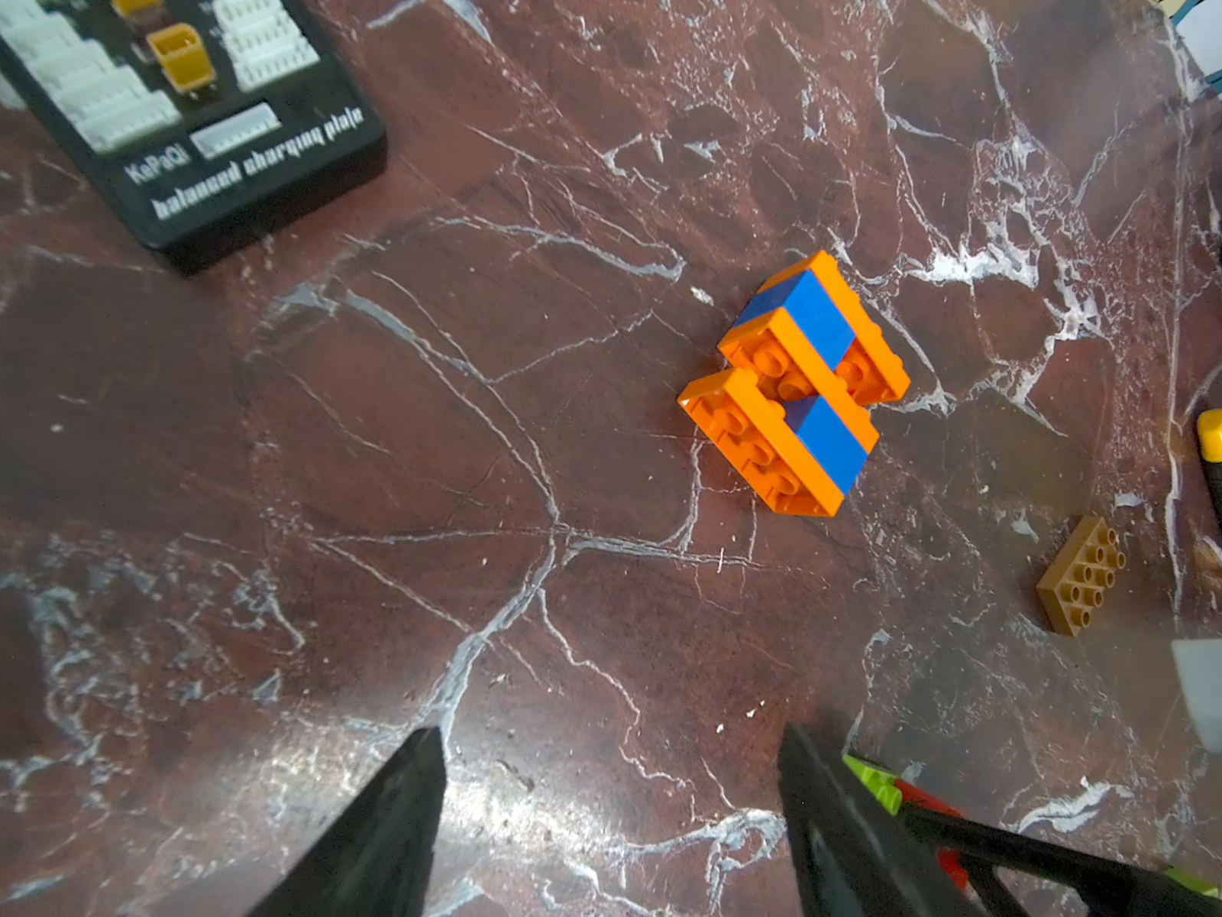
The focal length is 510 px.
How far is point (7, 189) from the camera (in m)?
0.126
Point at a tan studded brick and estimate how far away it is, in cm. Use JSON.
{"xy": [1080, 574], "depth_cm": 28.5}
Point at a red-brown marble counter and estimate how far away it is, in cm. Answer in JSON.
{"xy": [353, 514], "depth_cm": 15.3}
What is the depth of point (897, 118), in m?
0.257
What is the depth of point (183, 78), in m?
0.127
